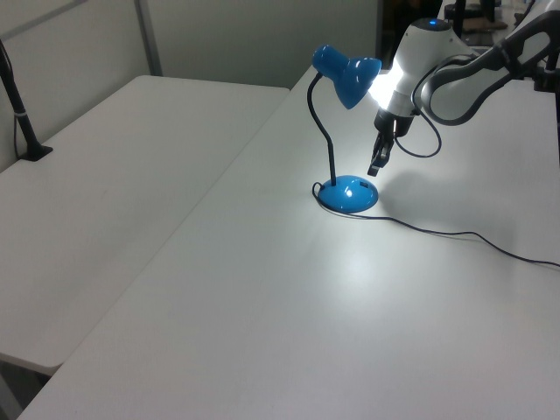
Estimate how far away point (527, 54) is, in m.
0.849
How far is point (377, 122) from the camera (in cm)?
110.8
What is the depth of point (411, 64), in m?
0.992
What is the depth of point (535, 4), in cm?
85.4
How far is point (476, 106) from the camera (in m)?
0.915
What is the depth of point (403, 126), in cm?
108.8
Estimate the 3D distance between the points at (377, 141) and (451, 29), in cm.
26.8
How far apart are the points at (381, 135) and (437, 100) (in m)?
0.241
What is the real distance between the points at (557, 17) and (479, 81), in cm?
14.3
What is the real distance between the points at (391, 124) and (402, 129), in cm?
2.8
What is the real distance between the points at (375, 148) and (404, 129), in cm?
8.1
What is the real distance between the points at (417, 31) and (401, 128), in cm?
20.0
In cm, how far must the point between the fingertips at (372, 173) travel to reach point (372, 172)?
1.7
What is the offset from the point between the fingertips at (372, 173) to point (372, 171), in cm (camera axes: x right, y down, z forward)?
-0.4, -0.4, -2.2
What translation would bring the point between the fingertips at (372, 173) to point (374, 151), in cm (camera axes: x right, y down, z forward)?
-0.4, -4.4, -5.8
